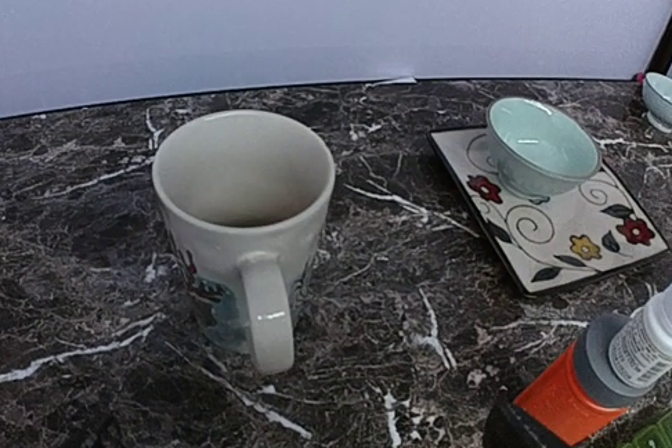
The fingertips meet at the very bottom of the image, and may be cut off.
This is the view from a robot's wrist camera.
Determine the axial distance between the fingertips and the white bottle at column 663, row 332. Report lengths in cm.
Something like 5.8 cm.
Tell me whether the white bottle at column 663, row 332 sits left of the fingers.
No
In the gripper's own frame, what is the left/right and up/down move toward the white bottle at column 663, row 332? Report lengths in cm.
Move 15.7 cm to the right and 3.5 cm down.
